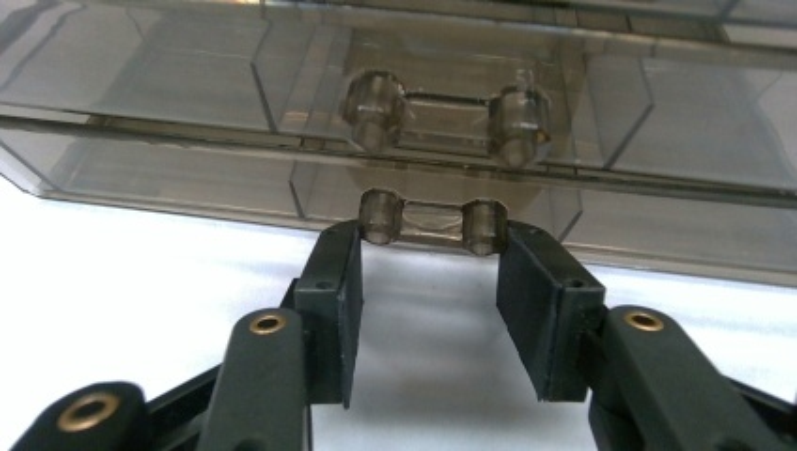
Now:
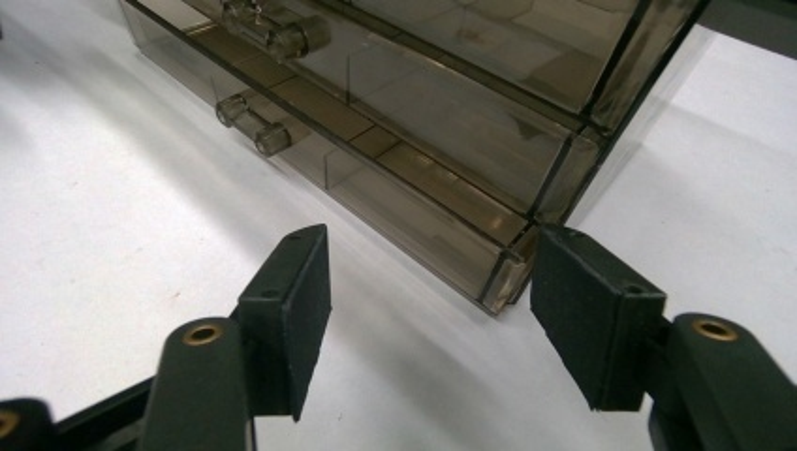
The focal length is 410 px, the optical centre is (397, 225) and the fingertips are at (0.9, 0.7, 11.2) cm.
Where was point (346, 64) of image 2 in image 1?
[642, 115]
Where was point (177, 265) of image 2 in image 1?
out of view
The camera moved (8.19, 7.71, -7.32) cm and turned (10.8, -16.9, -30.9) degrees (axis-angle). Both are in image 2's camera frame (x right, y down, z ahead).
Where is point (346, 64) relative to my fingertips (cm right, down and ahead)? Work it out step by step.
Same point in image 1: (642, 115)
Lens distortion: small
Without the rotation = (642, 115) rotated by (-10.8, 16.9, 30.9) degrees = (851, 390)
Parallax in x = 851 - 346 = 505 px
Pixels from centre = 851 - 397 = 454 px
Depth = (focal length * move right - pixels from centre * move ahead) / parallax = (410 * 8.19 - 454 * (-7.32)) / 505 = (3357.9 - (-3323.28)) / 505 = 6681.18 / 505 = 13.2 cm
Right of the camera = (x - centre x) * depth / focal length = (346 - 397) * 13.2 / 410 = -1.6 cm
Down from the camera = (y - centre y) * depth / focal length = (64 - 225) * 13.2 / 410 = -5.2 cm
Offset = (right, down, depth) - fingertips = (-1.6, -5.2, 13.2) - (0.9, 0.7, 11.2) = (-2.5, -5.9, 2.0) cm
Between the fingers? no
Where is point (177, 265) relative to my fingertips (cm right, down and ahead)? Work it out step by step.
Same point in image 1: out of view, so can't triangulate
Estimated depth ≈ 13.8 cm
Right of the camera = (x - centre x) * depth / focal length = (177 - 397) * 13.8 / 410 = -7.4 cm
Down from the camera = (y - centre y) * depth / focal length = (265 - 225) * 13.8 / 410 = 1.3 cm
Offset = (right, down, depth) - fingertips = (-7.4, 1.3, 13.8) - (0.9, 0.7, 11.2) = (-8.3, 0.6, 2.6) cm
Between the fingers? no
